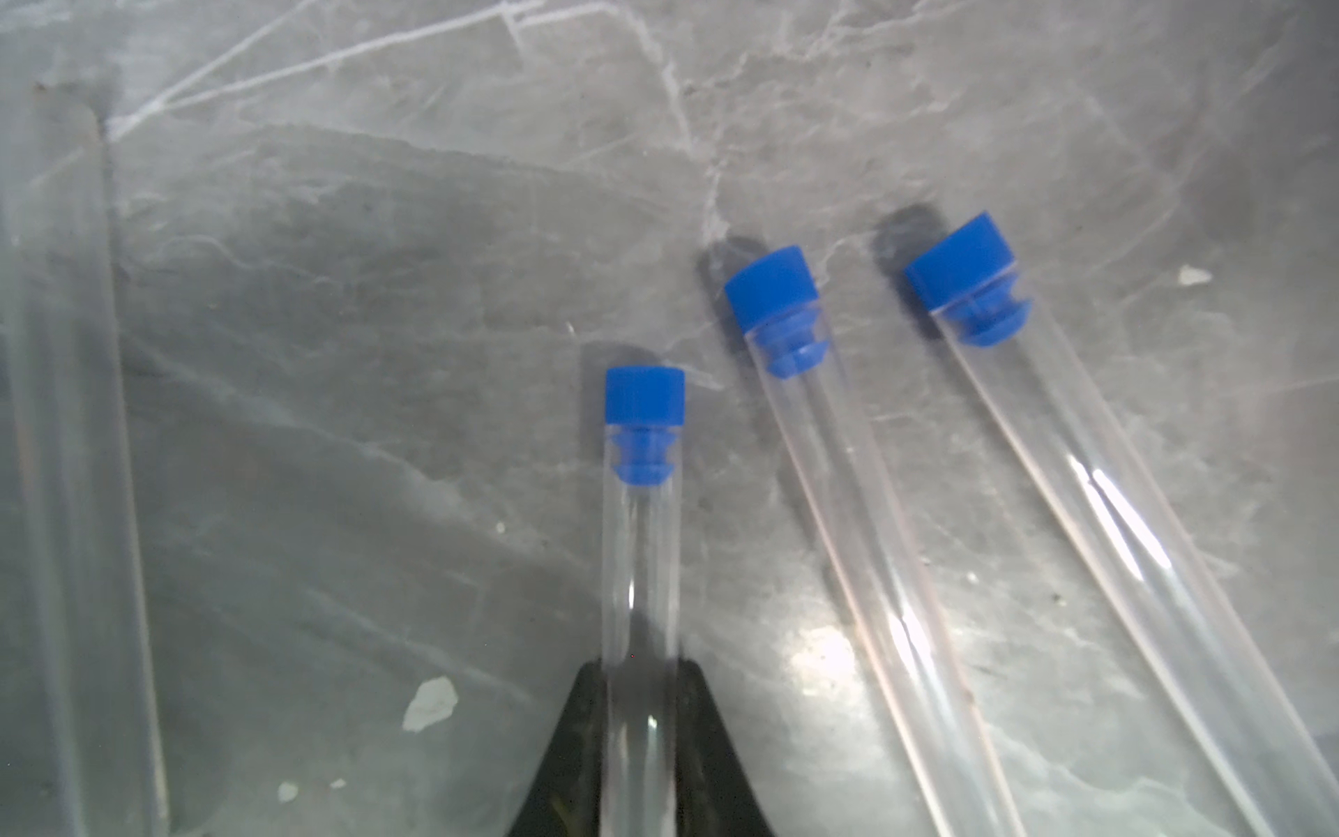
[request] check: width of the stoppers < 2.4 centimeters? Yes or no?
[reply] Yes.
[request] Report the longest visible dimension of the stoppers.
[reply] ~2.1 centimeters.
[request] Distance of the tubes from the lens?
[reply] ~9.0 centimeters.
